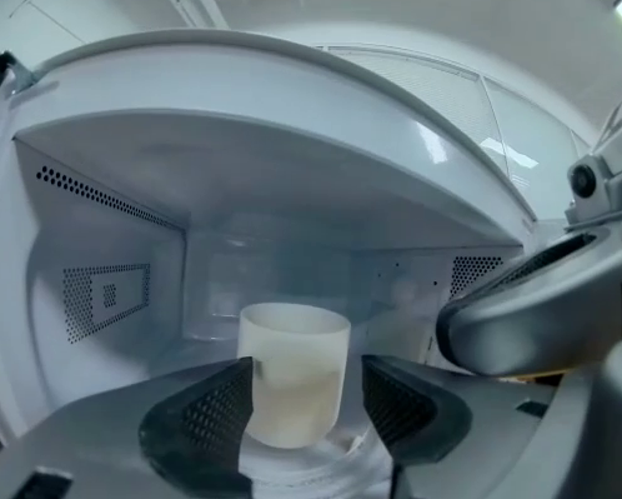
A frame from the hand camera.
Prompt: In this picture, how far from the camera is the pale cup? (Unit: mm) Number only. It may not be in the frame, in which case answer "null".
Response: 91

